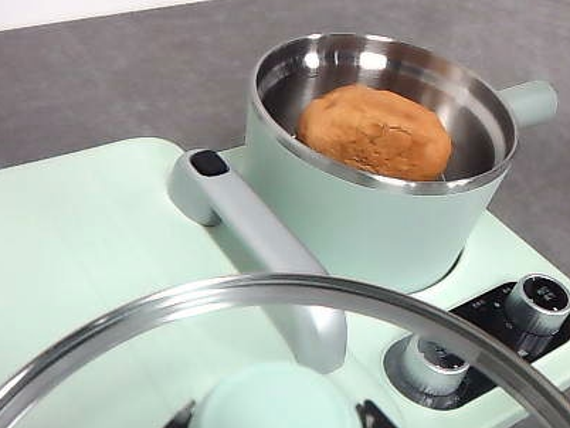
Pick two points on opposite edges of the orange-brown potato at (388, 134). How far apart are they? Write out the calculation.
True size: about 8.8 cm
Endpoints: (304, 108), (449, 153)
Size in the image = sqrt((449 - 304)^2 + (153 - 108)^2) = 152 px
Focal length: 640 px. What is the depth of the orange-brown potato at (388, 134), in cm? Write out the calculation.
Distance = focal length * true size / size in the image = 640 * 8.8 / 152 = 37.1 cm
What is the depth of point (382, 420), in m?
0.111
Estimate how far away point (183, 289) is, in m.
0.184
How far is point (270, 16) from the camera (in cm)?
73.7
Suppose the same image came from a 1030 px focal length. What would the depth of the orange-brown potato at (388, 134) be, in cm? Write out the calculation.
Distance = focal length * true size / size in the image = 1030 * 8.8 / 152 = 59.6 cm
